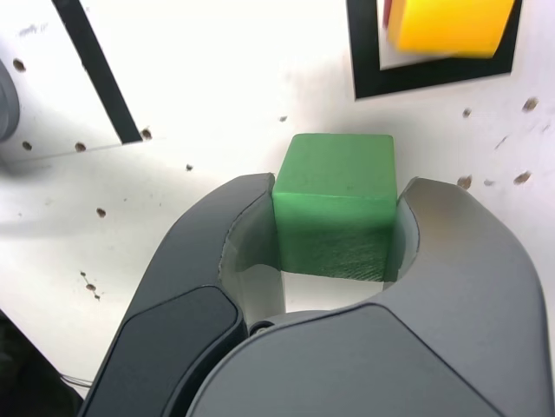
distance to the spot at [534, 45] minus distance to the matte green cube near [335, 208]: 10.1 cm
